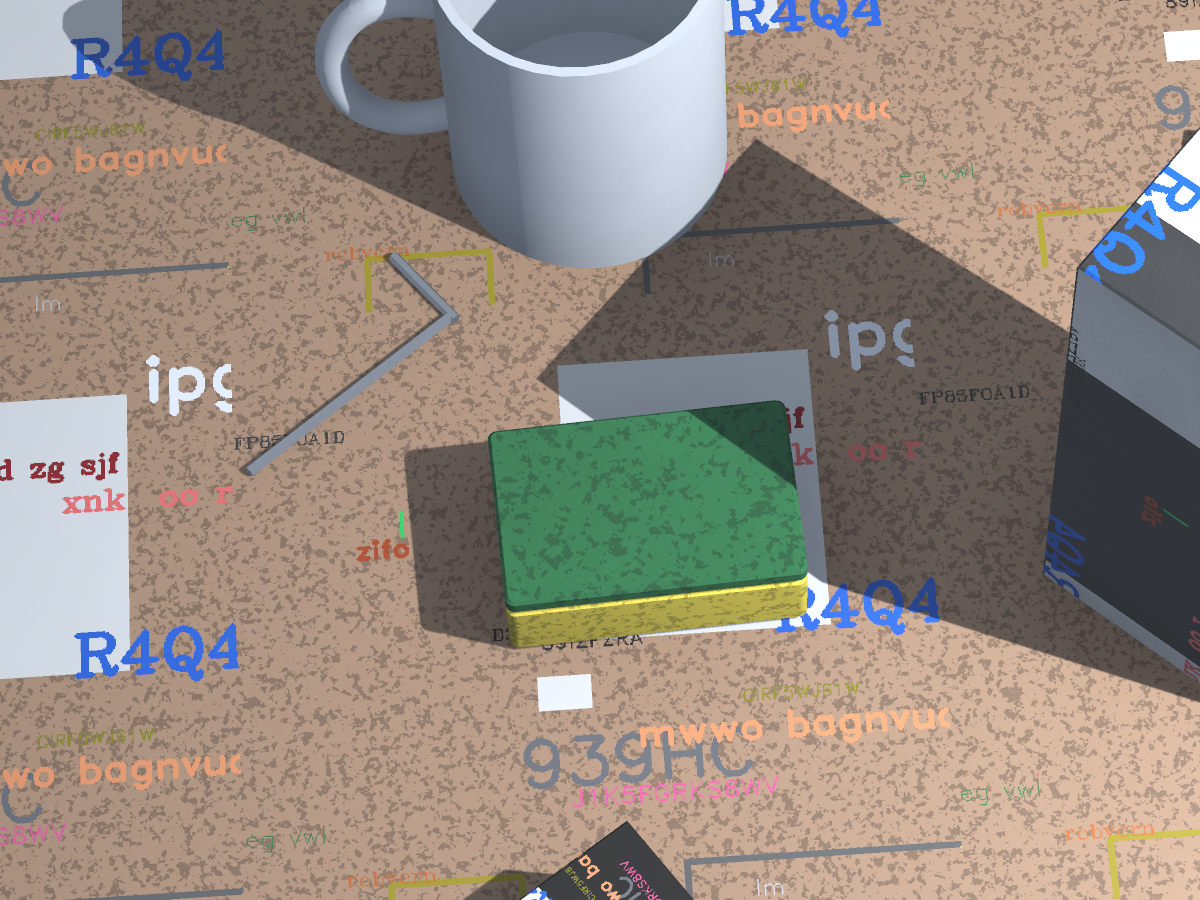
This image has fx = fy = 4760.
Prompt: How far is the hex key at <373, 374> located from the sponge at <648, 523>? [meters] Tell me briefly.
Response: Around 0.11m, point to point.

Prompt: How far from the camera would you say the mug at <562, 128> is? [meters] Answer in a sentence.
Response: I'd say 1.37m.

Prompt: From where this photo was taken, how far away is the hex key at <373, 374>? [meters] Answer in a sentence.
Response: I'd estimate 1.42m.

Prompt: what is distance of the sponge at <648, 523> to the camera
[meters] Answer in a sentence.
Response: I'd say 1.37m.

Prompt: If I'm looking through this camera, how far away is the spot at pixel <754, 579>? [meters] Answer in a sentence.
Response: The spot at pixel <754, 579> sits about 1.36m away.

Prompt: distance the mug at <562, 128> and the spot at pixel <650, 718>
[meters] Tell me briefly.
Response: Around 0.17m.

